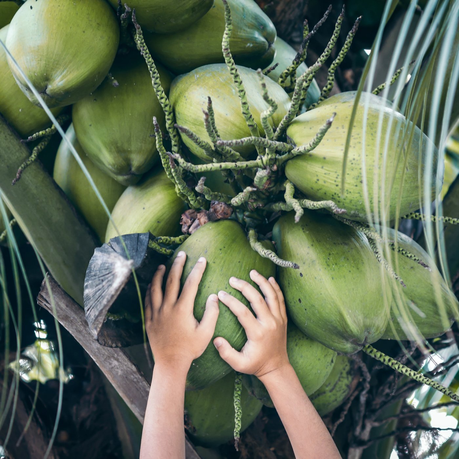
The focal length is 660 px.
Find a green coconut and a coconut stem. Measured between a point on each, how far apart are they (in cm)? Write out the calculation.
Green coconut: at (216, 279), depth: about 81.2 cm
Coconut stem: at (157, 87), depth: about 78.5 cm
Offset across the image: about 24.1 cm
Depth offset = 81.2 - 78.5 = 2.7 cm
Distance = sqrt(offset across the image^2 + depth offset^2) = sqrt(24.1^2 + 2.7^2) = 24.3 cm
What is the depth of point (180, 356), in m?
0.82
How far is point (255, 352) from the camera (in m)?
0.82
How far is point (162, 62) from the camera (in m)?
0.92
